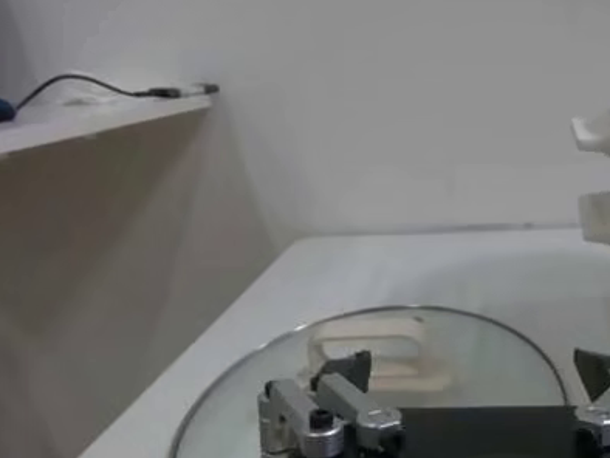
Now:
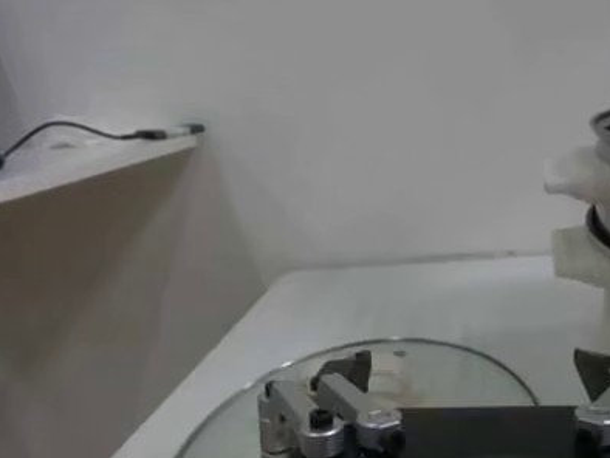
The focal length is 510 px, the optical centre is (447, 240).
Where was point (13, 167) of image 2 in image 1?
[24, 119]
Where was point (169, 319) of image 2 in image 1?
[181, 283]
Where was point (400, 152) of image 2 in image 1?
[417, 118]
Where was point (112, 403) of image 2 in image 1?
[123, 364]
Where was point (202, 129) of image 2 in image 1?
[216, 89]
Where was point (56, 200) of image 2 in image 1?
[69, 159]
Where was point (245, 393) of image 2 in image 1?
[258, 354]
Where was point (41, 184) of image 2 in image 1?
[52, 136]
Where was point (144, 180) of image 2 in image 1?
[157, 140]
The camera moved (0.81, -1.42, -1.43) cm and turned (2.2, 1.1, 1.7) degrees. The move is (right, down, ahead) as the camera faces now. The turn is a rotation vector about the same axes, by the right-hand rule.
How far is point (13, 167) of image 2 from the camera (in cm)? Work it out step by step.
Same point in image 1: (24, 119)
Lens distortion: too large to triangulate
Depth ≈ 50.2 cm
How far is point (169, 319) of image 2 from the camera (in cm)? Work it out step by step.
Same point in image 1: (181, 283)
Lens distortion: small
Corrected for the turn = (181, 283) rotated by (-2.2, -1.1, -1.7) degrees = (169, 311)
Parallax in y = 311 - 319 = -8 px, too small to triangulate
Depth ≈ 78.8 cm
